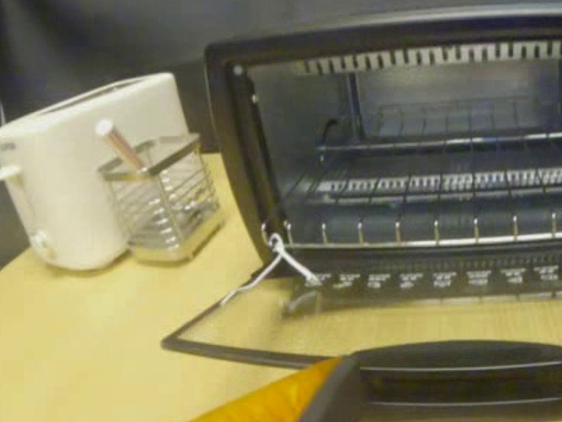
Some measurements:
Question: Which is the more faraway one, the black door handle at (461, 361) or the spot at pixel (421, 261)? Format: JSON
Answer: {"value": "spot at pixel (421, 261)"}

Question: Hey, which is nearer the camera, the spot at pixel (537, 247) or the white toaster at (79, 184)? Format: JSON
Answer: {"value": "spot at pixel (537, 247)"}

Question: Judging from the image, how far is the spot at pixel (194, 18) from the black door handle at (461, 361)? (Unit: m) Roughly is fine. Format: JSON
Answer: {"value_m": 0.69}

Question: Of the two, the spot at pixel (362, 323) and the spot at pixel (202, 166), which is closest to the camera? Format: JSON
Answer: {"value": "spot at pixel (362, 323)"}

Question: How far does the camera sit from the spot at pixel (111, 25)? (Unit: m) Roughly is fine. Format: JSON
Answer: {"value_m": 0.70}

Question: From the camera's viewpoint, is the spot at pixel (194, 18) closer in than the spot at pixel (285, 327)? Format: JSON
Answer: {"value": false}

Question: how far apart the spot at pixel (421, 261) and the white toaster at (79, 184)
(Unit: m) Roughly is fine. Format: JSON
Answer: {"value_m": 0.33}

